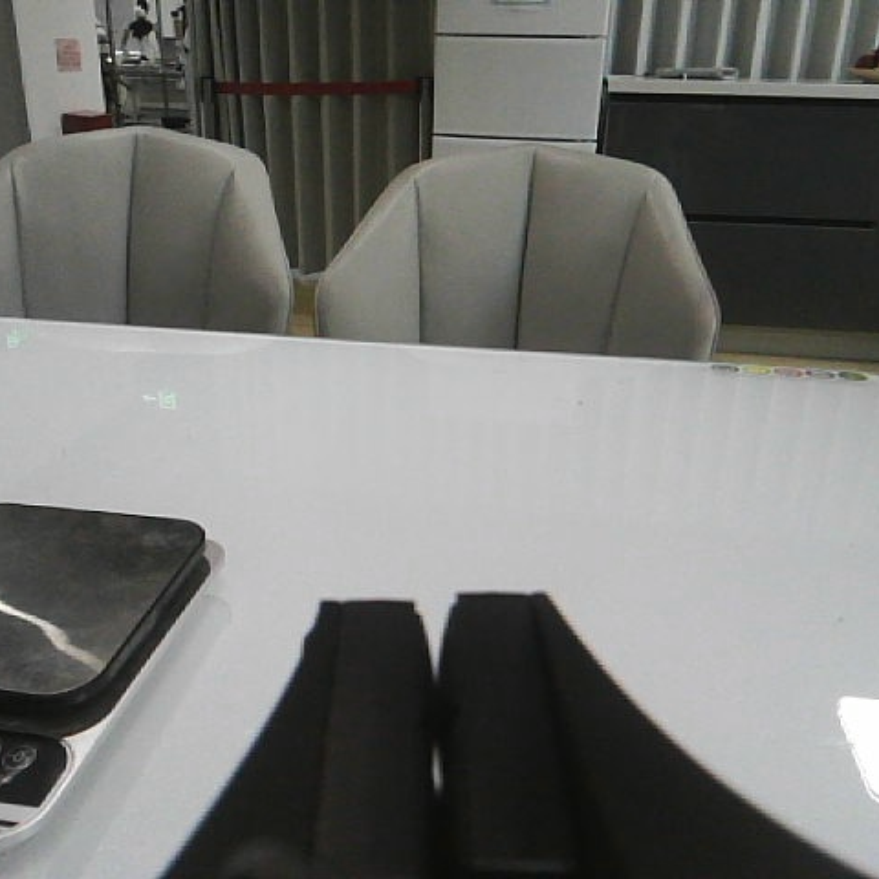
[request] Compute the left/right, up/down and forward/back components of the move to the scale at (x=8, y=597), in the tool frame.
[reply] Left: 18.7 centimetres, down: 14.8 centimetres, forward: 25.5 centimetres.
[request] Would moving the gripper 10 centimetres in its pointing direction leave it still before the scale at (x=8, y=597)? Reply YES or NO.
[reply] YES.
